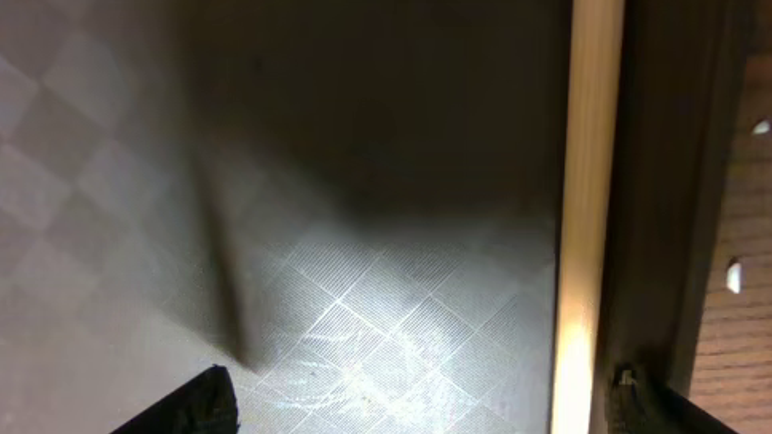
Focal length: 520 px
The move that takes the tool tip to the wooden chopstick @ (x=589, y=176), in its own frame, is 1.2 in right, 1.6 in up and 0.5 in forward.
